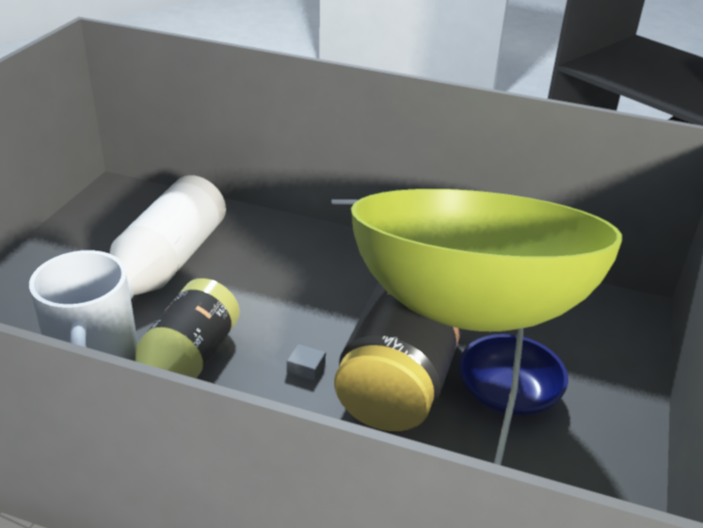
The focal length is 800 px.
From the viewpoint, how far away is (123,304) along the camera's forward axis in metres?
0.579

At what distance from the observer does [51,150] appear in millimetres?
768

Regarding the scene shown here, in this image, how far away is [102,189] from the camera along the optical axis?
2.736 feet

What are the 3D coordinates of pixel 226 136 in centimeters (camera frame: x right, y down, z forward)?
(-12.3, -12.5, 78.6)

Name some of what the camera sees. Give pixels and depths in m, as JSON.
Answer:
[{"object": "block", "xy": [306, 362], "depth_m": 0.619}, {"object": "bottle", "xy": [189, 328], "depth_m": 0.594}, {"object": "jar", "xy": [393, 364], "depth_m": 0.538}]

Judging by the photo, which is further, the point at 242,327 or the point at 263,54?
the point at 263,54

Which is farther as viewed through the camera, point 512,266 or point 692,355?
point 692,355

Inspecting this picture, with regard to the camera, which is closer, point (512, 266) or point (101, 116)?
point (512, 266)

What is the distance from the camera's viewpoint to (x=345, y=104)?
0.721 meters

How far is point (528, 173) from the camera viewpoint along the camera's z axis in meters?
0.700

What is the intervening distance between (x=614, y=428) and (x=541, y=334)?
0.358 feet

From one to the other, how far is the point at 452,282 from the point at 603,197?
0.275m

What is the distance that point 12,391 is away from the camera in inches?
17.18

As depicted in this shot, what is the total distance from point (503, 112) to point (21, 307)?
44.0 centimetres

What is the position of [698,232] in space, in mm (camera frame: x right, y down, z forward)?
(291, -27, 664)

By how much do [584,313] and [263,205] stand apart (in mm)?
334

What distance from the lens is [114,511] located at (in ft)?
1.552

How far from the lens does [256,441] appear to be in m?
0.391
